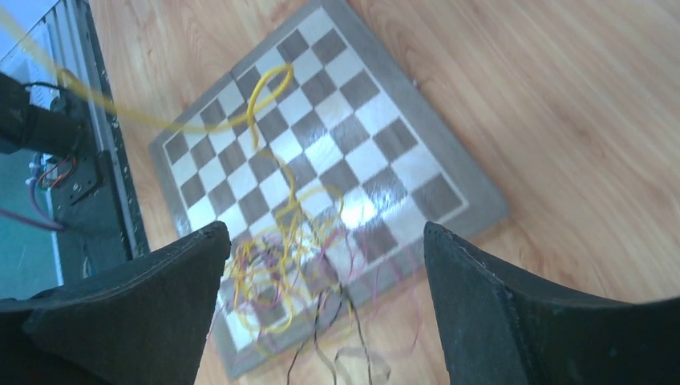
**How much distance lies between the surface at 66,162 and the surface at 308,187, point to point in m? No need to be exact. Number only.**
0.42

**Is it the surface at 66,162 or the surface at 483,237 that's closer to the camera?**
surface at 483,237

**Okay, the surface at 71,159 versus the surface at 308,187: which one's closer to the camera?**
surface at 308,187

